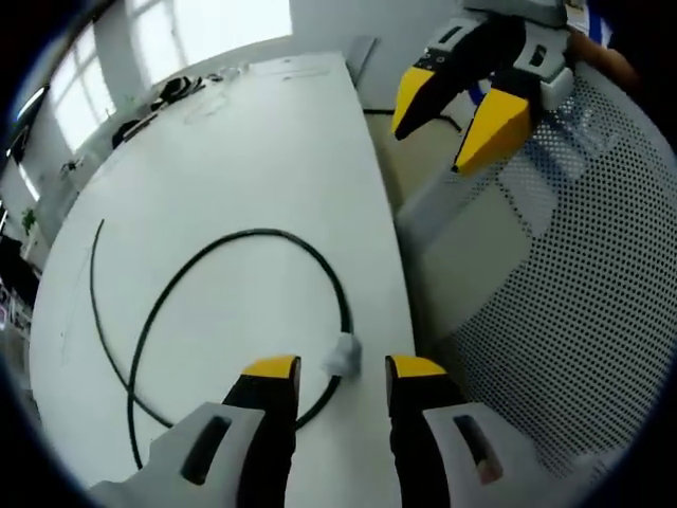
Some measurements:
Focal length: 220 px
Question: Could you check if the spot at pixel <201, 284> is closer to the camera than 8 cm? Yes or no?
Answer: no

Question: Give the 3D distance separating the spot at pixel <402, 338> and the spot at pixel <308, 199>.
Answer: about 17.5 cm

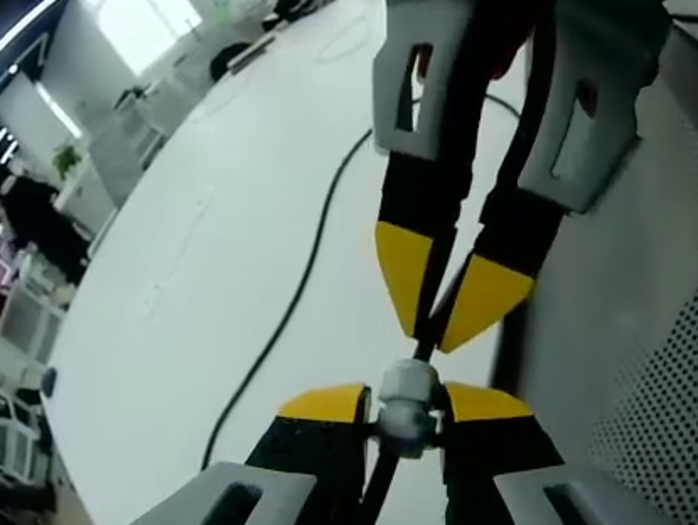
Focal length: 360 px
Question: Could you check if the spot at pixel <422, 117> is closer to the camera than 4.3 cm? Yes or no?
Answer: no

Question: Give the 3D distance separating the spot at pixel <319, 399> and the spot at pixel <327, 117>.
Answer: about 60.0 cm

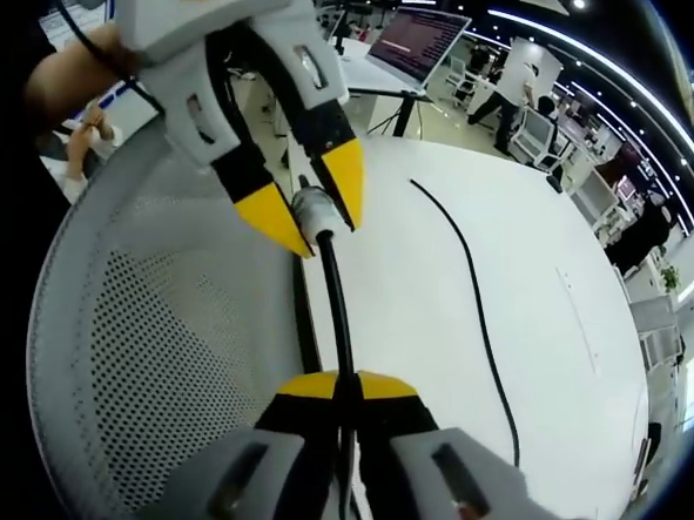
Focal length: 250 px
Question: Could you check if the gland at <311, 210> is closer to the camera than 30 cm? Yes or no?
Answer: yes

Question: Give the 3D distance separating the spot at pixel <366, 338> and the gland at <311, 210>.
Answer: about 20.9 cm

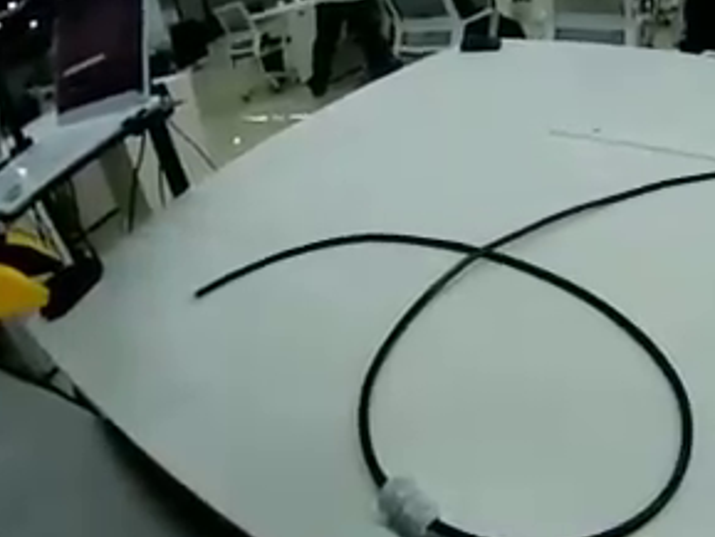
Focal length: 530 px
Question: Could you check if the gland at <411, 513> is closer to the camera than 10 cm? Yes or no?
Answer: no

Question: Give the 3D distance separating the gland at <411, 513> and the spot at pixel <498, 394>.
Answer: about 9.8 cm

